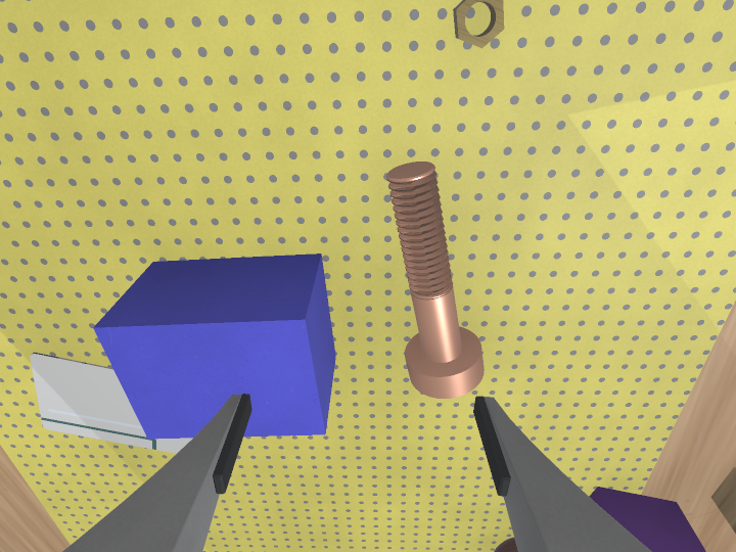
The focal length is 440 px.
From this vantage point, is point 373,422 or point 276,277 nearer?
point 276,277

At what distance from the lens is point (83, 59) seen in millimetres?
138

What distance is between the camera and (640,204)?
15.7cm

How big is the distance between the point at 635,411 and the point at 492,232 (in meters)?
0.124

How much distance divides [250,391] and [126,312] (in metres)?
0.049

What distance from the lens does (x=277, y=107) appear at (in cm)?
14.4

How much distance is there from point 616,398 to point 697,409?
41 mm

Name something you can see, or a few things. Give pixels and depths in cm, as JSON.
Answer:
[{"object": "nut", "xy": [492, 28], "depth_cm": 12.5}, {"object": "bolt", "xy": [431, 289], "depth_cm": 15.2}, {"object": "block", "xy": [225, 343], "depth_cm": 14.1}, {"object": "card", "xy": [90, 404], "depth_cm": 21.8}]

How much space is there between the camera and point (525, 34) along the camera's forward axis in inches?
5.15

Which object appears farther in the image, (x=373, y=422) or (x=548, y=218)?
(x=373, y=422)

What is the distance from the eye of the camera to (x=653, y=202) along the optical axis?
157 mm

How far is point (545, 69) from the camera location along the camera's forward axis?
13.5cm

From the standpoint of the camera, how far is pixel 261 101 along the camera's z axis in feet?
0.468

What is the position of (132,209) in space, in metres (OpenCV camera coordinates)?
(-0.088, -0.025, 0.164)

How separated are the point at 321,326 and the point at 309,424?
0.116 ft

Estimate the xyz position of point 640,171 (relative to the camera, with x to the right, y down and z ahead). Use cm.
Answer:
(9.3, -3.6, 15.1)

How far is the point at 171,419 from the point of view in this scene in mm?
160
